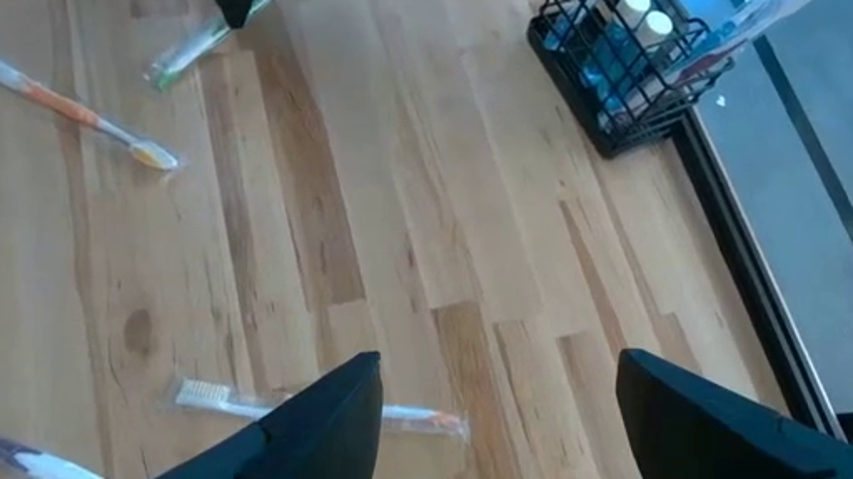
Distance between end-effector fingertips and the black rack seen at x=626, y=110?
40.6 centimeters
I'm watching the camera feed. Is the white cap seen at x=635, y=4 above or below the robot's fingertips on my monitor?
above
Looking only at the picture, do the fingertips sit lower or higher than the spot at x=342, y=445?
higher
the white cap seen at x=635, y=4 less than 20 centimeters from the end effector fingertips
no
